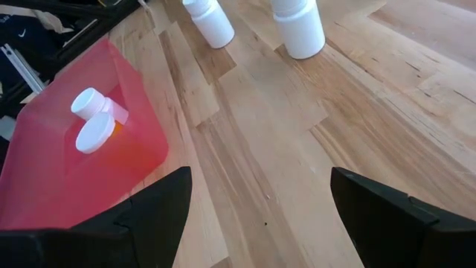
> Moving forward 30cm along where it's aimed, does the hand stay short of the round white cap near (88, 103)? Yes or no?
No
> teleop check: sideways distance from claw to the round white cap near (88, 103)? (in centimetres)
left: 18.4
